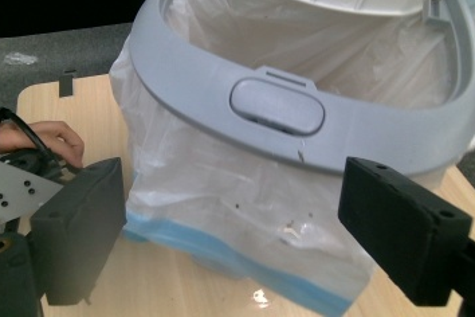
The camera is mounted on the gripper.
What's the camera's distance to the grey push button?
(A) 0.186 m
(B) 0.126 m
B
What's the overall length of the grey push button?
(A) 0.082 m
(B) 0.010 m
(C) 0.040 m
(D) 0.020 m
C
